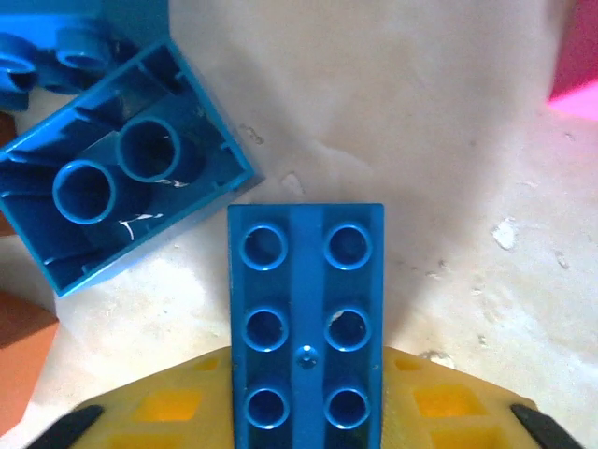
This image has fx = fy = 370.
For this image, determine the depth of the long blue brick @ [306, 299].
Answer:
It's roughly 0.073m from the lens.
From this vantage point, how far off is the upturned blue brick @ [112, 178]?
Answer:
Looks like 0.074m.
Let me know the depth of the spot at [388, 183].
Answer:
About 0.093m.
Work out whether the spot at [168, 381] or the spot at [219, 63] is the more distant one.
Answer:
The spot at [219, 63], by depth.
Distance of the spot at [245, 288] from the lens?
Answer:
About 0.073m.
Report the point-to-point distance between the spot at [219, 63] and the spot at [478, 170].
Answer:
About 0.071m apart.
